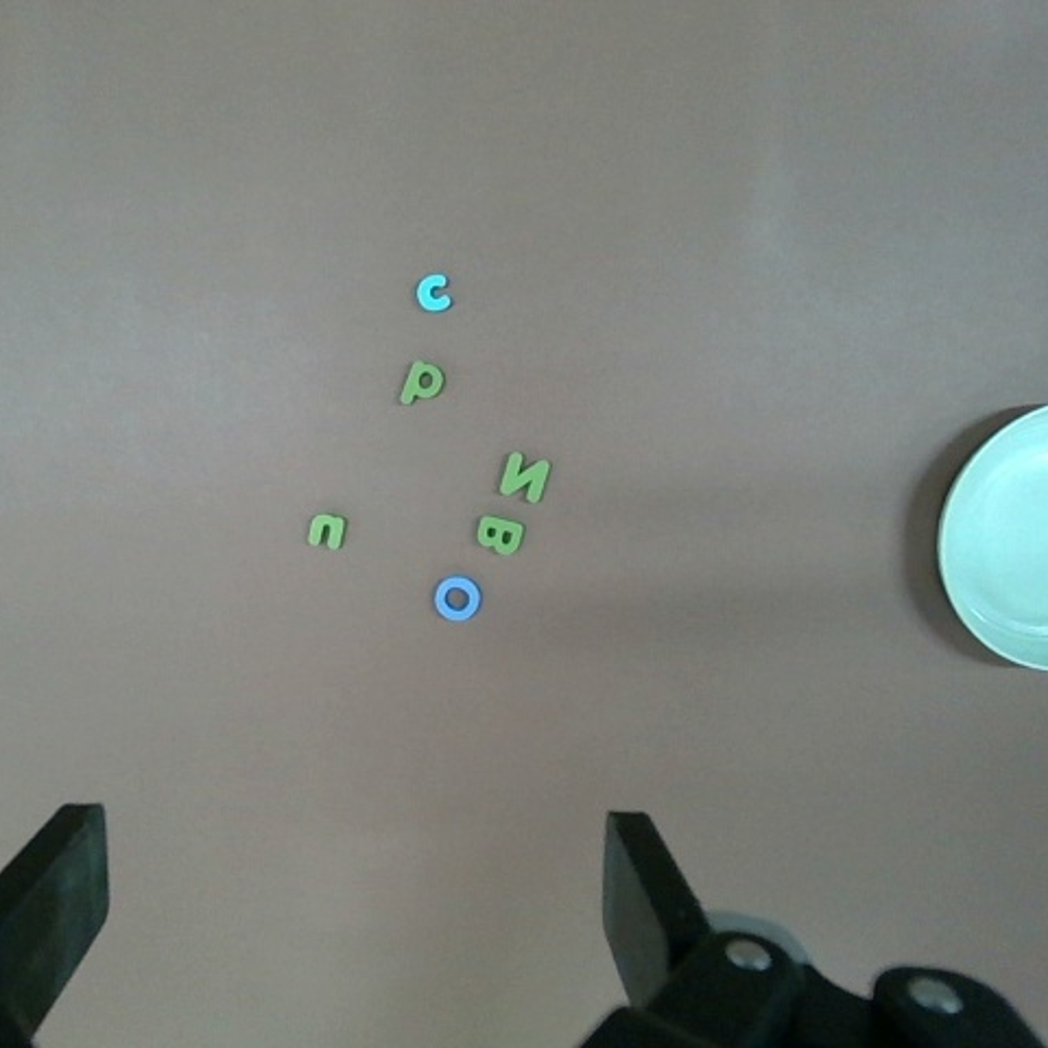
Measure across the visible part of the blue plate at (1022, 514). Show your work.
Real size ≈ 17.9 cm
Edges: (1020, 418), (1020, 662)
Size in the image = 662 − 418 = 244 px
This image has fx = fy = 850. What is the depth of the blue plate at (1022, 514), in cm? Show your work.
Distance from the camera = focal length × real size ÷ size in the image = 850 × 17.9 ÷ 244 = 62.4 cm
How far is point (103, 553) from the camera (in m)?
0.63
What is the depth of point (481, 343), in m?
0.61
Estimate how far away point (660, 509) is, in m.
0.63
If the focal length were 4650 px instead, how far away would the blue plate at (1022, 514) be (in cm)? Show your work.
Distance from the camera = focal length × real size ÷ size in the image = 4650 × 17.9 ÷ 244 = 341.1 cm
